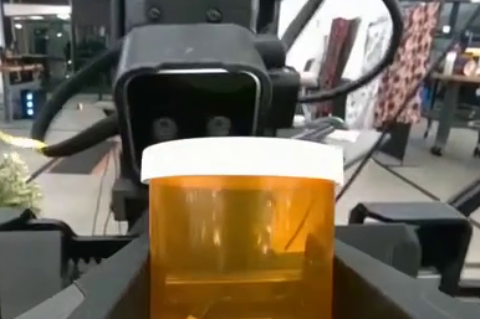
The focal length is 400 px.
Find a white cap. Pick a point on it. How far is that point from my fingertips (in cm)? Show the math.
Where the fingertips would meet: pixel (232, 257), depth ≈ 11.0 cm
White cap: pixel (207, 157), depth ≈ 7.8 cm
Ahead = object depth - fingertip depth = 7.8 - 11.0 = -3.2 cm
Right of the fingertips ≈ -0.8 cm
Down from the fingertips ≈ -2.5 cm
Total distance = √(ahead² + right² + down²) = √((-3.2)² + (-0.8)² + (-2.5)²) = 4.1 cm
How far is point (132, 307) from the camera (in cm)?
7.9
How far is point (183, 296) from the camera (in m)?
0.082
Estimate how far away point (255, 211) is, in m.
0.078
